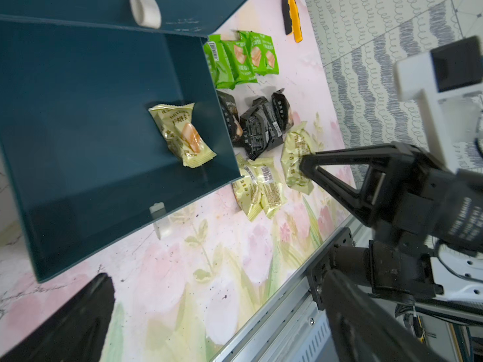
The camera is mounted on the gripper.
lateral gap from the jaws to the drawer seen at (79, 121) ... left by 12.9 cm
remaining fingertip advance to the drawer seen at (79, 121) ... 13.7 cm
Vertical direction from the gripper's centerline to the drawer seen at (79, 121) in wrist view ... up
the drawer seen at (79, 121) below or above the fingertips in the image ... above
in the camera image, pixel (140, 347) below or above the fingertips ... below
